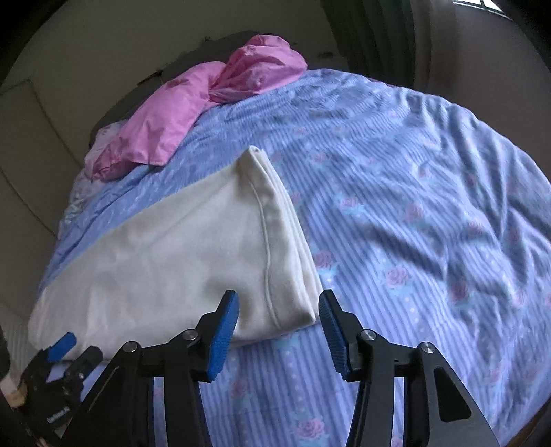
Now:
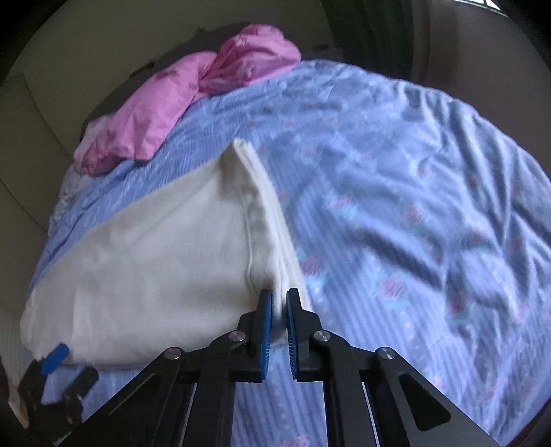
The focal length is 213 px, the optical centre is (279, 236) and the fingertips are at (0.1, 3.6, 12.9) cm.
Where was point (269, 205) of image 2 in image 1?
[284, 206]
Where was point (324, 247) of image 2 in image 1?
[335, 242]
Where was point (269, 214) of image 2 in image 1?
[284, 214]
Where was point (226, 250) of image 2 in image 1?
[245, 247]
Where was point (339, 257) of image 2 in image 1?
[348, 251]
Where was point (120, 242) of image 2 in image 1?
[137, 243]
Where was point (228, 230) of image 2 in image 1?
[245, 229]
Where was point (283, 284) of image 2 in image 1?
[298, 276]
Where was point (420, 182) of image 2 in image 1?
[421, 182]
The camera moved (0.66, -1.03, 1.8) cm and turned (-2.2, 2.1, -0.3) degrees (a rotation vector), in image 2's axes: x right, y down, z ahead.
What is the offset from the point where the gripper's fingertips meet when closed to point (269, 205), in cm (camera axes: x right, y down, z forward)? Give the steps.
Match in image 1: (284, 206)
Lens distortion: small
Without the rotation = (284, 206) rotated by (2.2, -2.1, 0.3) degrees = (276, 198)
Shift in x = 276 - 269 = 7 px, too small to triangulate
Estimated depth ~ 18.9 cm
Right of the camera = (x - centre x) * depth / focal length = (269 - 279) * 18.9 / 213 = -0.9 cm
Down from the camera = (y - centre y) * depth / focal length = (205 - 236) * 18.9 / 213 = -2.8 cm
From the fingertips = (right, down, depth) - fingertips = (-0.9, -2.8, 18.9) - (0.1, 3.6, 12.9) = (-1.0, -6.4, 6.0) cm
If I closed now, would that point be between the fingertips? no
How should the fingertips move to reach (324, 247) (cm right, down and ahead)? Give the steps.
Match in image 1: (335, 242)
Lens distortion: small
Without the rotation = (335, 242) rotated by (2.2, -2.1, 0.3) degrees = (327, 234)
Shift in y = 234 - 247 = -13 px
Pixels from centre = 234 - 236 = -2 px
Depth = (focal length * move down - pixels from centre * move ahead) / shift = (213 * (-1.03) - (-2) * 1.8) / (-13) = (-219.39 - (-3.6)) / (-13) = -215.79 / (-13) = 16.6 cm
Right of the camera = (x - centre x) * depth / focal length = (324 - 279) * 16.6 / 213 = 3.5 cm
Down from the camera = (y - centre y) * depth / focal length = (247 - 236) * 16.6 / 213 = 0.9 cm
From the fingertips = (right, down, depth) - fingertips = (3.5, 0.9, 16.6) - (0.1, 3.6, 12.9) = (3.4, -2.7, 3.7) cm
If I closed now, would that point be between the fingertips? no
